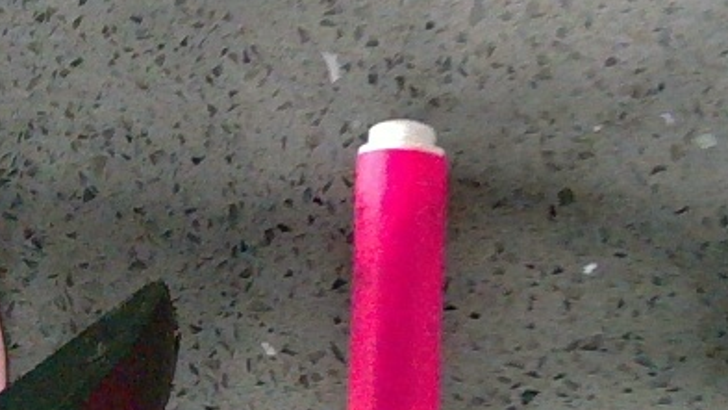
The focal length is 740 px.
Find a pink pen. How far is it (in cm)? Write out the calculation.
Pixel: (401, 179)
Edge pixels: (350, 348), (439, 351)
Span in pixels = sqrt((439 - 350)^2 + (351 - 348)^2) = 89 px
Actual span: about 1.5 cm
Depth = focal length * actual span / span in pixels = 740 * 1.5 / 89 = 12.5 cm
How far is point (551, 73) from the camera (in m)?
0.141
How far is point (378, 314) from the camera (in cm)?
12.5
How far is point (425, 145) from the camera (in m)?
0.131
